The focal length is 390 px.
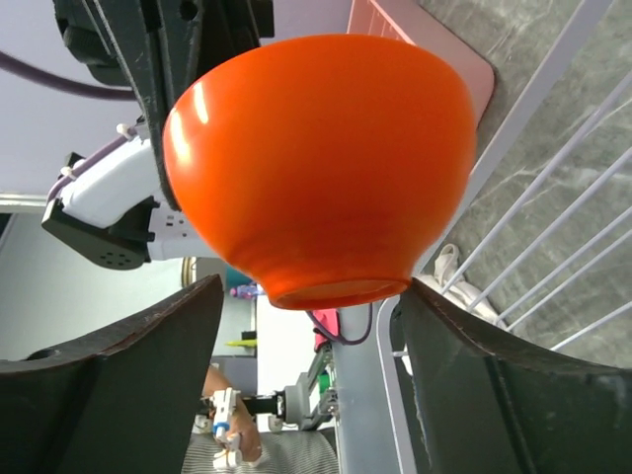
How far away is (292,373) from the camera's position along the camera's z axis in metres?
2.388

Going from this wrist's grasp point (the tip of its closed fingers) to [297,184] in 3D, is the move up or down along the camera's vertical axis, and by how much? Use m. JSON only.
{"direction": "up", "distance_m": 0.031}

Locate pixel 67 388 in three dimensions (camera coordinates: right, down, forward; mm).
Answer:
(-39, 24, 59)

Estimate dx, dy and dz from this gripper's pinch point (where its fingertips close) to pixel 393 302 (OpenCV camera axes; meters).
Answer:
(0.062, 0.036, 0.163)

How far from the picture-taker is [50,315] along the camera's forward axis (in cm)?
257.7

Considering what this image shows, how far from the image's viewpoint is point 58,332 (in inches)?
99.41

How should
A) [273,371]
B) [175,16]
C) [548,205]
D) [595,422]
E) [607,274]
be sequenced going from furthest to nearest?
1. [273,371]
2. [548,205]
3. [607,274]
4. [175,16]
5. [595,422]

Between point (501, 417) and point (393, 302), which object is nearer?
point (501, 417)

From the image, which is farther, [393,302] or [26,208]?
[26,208]

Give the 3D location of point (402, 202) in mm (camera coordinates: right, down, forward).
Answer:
(21, -9, 105)

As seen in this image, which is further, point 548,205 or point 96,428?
point 548,205

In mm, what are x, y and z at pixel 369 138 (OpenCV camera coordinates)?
(12, -24, 99)

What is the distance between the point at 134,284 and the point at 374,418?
2.555 m

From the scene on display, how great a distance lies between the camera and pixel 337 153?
98 millimetres

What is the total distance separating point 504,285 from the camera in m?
0.339

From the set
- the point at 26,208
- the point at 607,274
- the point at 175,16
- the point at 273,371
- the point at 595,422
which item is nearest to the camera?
the point at 595,422

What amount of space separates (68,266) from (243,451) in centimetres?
242.3

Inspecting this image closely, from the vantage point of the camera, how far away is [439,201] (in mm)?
113

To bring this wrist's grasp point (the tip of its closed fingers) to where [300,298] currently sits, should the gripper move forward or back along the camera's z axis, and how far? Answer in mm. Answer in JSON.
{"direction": "back", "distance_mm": 21}

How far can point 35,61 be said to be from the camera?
0.599 meters

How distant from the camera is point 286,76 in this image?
9.6 centimetres

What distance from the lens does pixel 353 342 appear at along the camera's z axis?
0.765 m

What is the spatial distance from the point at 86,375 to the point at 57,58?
28.26 inches

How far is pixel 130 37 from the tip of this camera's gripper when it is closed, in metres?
0.126

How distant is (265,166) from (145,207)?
43.1 cm

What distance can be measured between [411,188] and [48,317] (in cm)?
313.7

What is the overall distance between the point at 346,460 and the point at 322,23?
2.733 feet
